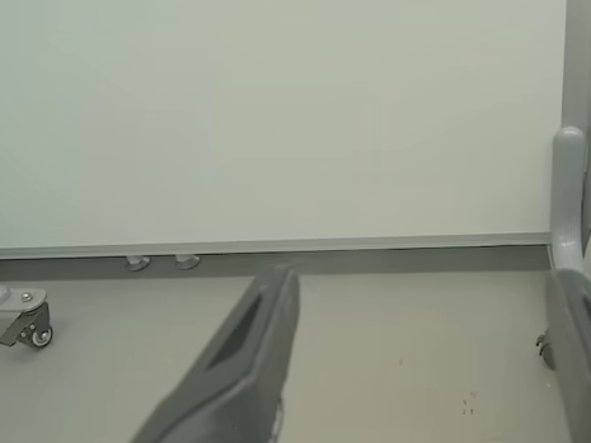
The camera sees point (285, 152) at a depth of 86.2 centimetres.
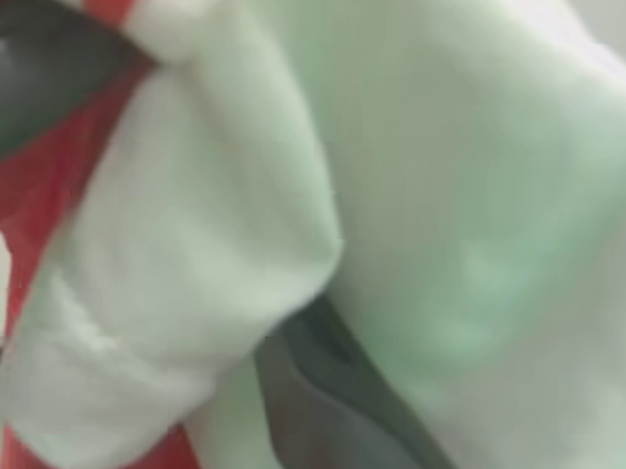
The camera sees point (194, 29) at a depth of 6.2 centimetres.
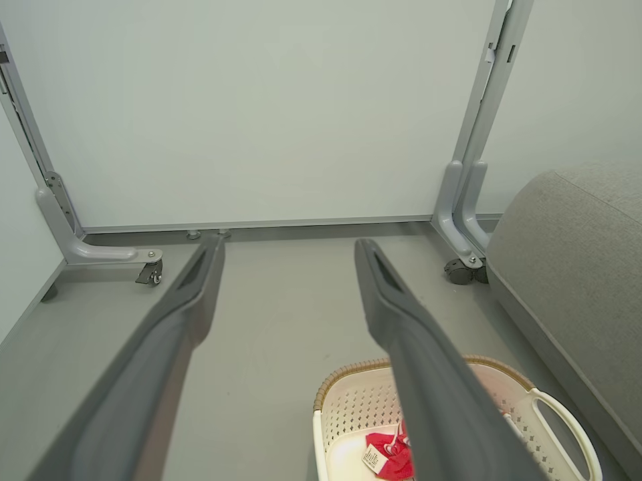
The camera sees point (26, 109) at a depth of 58.6 centimetres.
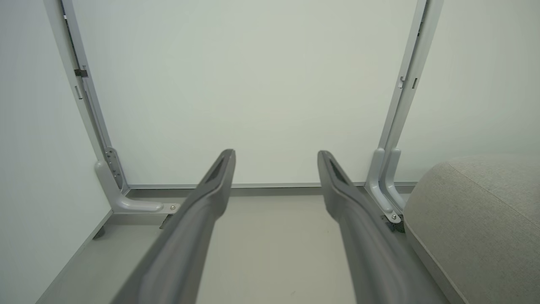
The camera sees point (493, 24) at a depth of 61.0 centimetres.
